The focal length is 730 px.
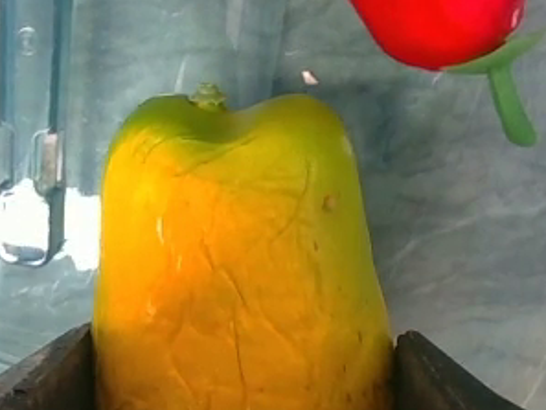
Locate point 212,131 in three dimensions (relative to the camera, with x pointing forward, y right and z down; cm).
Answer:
(12.3, -1.0, -1.2)

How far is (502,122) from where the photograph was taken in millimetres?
154

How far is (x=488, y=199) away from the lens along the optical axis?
17.1cm

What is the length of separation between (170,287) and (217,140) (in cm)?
2.6

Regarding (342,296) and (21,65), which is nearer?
(342,296)

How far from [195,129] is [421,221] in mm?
73

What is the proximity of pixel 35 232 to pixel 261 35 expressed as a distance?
7.5cm

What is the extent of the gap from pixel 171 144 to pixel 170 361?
36 millimetres

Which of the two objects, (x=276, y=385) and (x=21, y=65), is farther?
(x=21, y=65)

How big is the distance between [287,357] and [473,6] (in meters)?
0.07

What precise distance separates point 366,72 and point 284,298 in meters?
0.07

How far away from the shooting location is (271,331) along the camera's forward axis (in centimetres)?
12.0

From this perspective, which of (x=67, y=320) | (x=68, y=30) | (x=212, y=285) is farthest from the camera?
(x=67, y=320)

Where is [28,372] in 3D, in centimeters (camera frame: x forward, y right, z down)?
(11.4, -3.9, 2.7)

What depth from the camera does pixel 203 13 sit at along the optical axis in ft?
0.53

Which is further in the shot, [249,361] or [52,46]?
[52,46]

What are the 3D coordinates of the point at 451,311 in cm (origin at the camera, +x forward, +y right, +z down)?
(18.2, 4.5, 2.7)

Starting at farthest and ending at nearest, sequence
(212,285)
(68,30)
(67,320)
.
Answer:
(67,320) → (68,30) → (212,285)

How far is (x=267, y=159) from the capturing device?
0.12 m

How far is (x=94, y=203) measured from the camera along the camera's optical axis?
178mm

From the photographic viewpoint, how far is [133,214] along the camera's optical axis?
12.1cm

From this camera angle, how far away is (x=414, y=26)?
12.7cm

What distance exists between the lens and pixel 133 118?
0.13 metres
